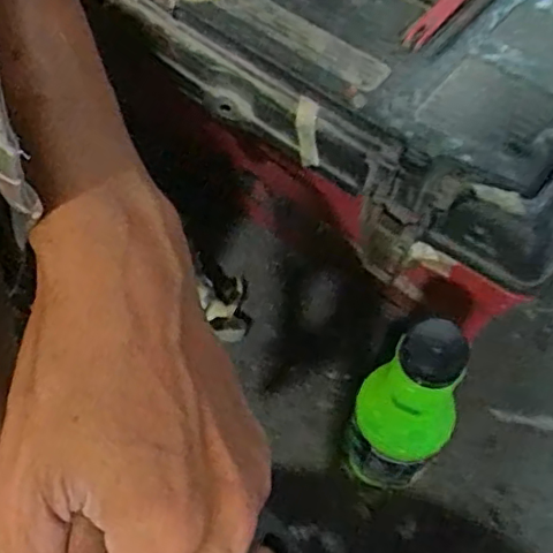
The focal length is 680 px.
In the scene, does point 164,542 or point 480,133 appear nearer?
point 164,542

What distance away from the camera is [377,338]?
20.51 inches

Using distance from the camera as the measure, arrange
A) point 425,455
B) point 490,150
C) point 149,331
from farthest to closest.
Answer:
point 425,455
point 490,150
point 149,331

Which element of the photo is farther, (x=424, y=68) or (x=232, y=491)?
(x=424, y=68)

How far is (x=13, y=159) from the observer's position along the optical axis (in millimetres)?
152

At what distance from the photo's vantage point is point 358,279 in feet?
1.757

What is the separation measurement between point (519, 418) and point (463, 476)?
0.196 ft

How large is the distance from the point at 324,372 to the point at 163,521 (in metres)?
0.354

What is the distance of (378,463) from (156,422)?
0.882 feet

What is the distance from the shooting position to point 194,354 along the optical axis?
21.3 cm

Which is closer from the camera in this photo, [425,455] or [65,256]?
[65,256]

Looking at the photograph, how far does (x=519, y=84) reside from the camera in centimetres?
37.8

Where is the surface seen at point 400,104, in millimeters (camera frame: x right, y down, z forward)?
(67, -95, 377)

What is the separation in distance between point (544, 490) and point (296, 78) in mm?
323

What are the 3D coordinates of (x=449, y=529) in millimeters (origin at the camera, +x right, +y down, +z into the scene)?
(114, 167, 479)

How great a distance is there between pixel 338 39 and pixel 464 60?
0.073 metres

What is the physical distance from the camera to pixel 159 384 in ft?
0.663

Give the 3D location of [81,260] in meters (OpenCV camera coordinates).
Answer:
(-0.061, -0.005, 0.210)

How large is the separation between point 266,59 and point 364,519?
311 millimetres

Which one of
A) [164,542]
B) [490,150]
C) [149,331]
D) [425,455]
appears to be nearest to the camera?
[164,542]

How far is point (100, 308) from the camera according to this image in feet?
0.674

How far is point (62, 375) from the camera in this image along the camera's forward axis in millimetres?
197

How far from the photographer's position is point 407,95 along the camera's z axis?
1.235 feet
